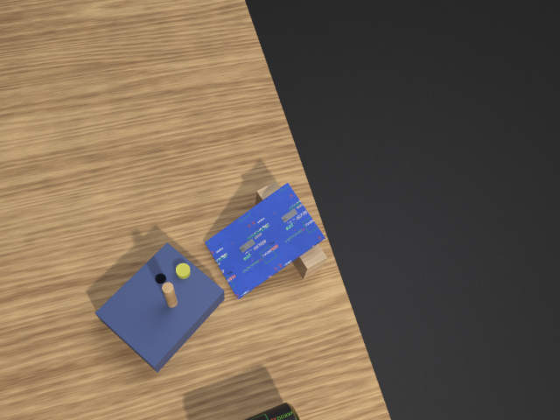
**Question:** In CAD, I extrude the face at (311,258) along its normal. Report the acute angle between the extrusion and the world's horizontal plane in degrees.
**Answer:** Around 90°.

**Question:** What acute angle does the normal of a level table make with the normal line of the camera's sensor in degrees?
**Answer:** Around 27°.

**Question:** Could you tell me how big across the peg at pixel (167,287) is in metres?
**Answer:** Around 0.014 m.

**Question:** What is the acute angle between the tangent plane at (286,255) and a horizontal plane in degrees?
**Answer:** Around 25°.

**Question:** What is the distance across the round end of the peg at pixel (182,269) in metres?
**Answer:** Around 0.019 m.

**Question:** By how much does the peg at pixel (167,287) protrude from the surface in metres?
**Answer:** Around 0.063 m.

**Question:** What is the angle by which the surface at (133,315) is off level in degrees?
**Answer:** Around 0°.

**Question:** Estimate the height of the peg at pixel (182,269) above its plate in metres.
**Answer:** Around 0.010 m.

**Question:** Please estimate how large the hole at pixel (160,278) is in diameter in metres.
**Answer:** Around 0.015 m.

